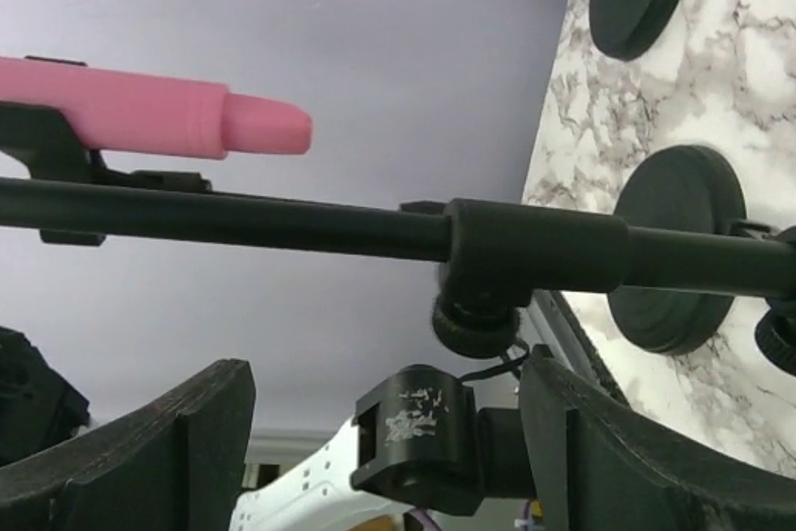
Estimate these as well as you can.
Please tell me the depth of the pink microphone as seen from the camera. I need it in cm. No need to be exact. I'd say 24 cm.
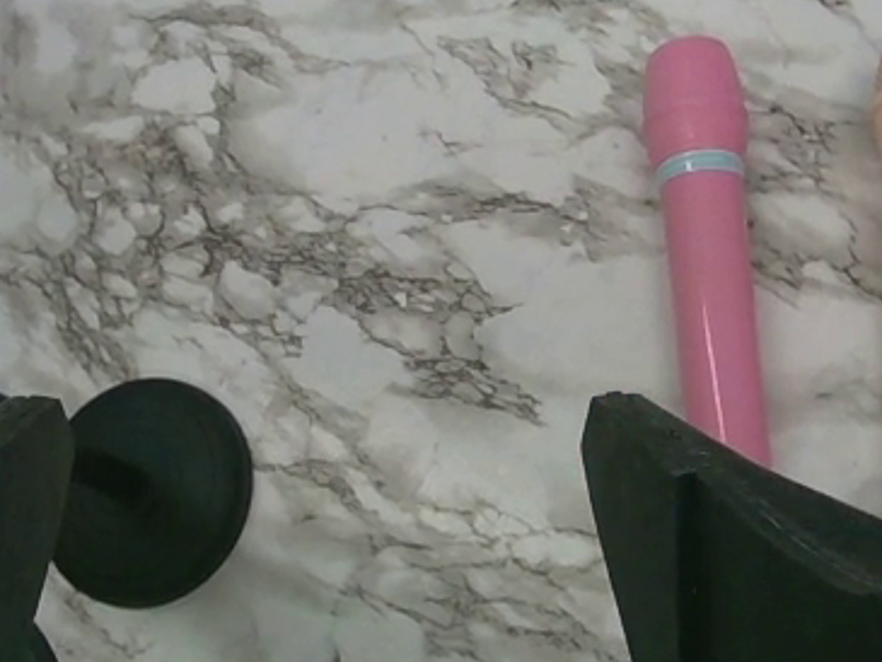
Please tell me the depth of the pink microphone as seen from the camera. I need it in cm. No need to be exact. I'd say 39 cm.
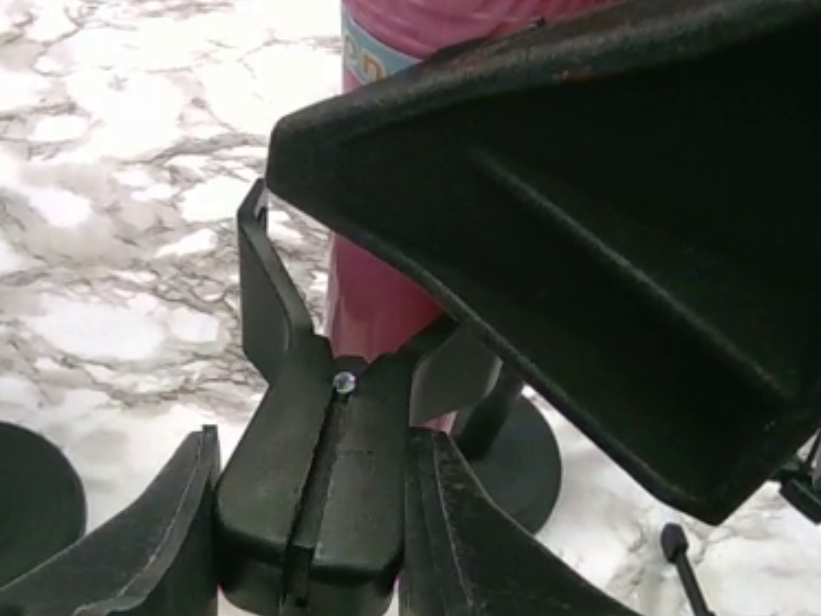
Please tell me the depth of the stand at (x=315, y=500) as seen from the camera. I need it in cm. No need to be exact. I'd say 13 cm.
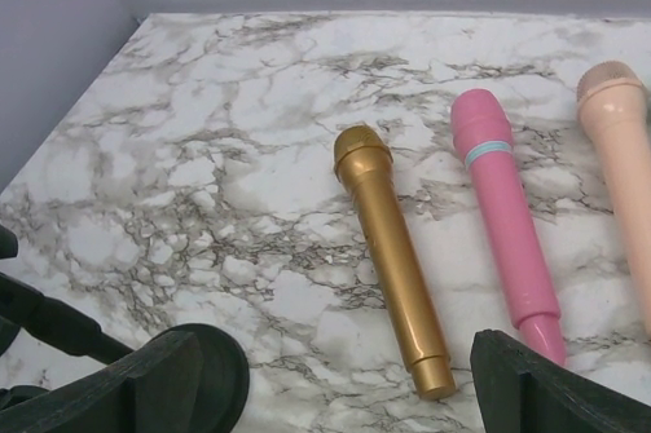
Please tell me the depth of the peach microphone at (x=643, y=211) as seen from the camera. I need it in cm. No need to be exact. I'd say 33 cm.
